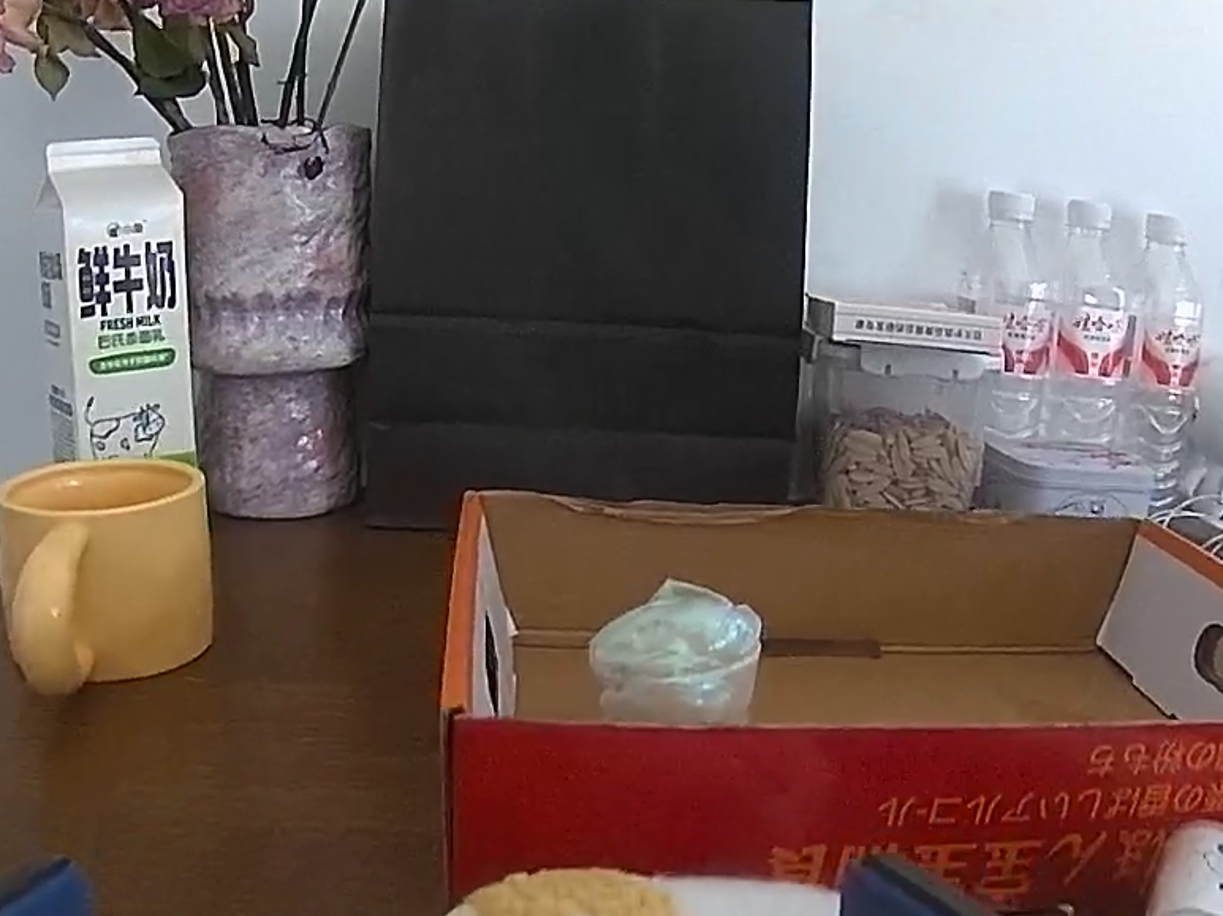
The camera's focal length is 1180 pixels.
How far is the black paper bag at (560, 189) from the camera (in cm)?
68.6
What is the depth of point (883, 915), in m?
0.12
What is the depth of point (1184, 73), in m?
0.69
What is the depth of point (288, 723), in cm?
45.6
